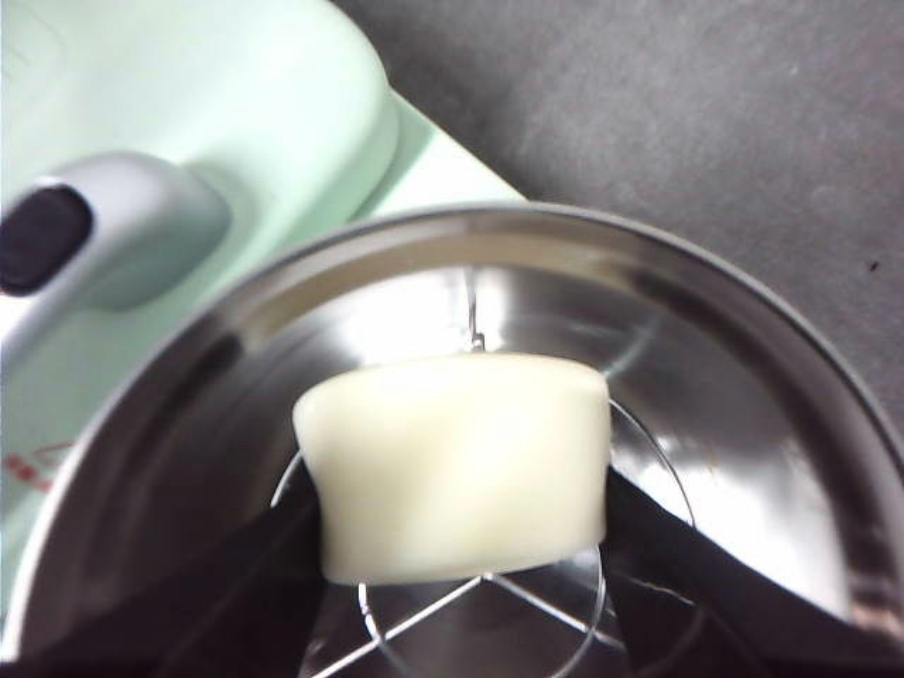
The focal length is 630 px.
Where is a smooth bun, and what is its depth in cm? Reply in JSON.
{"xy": [455, 466], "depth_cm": 10.1}
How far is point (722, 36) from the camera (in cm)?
26.3
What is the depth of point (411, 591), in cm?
15.2
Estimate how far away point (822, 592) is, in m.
0.12
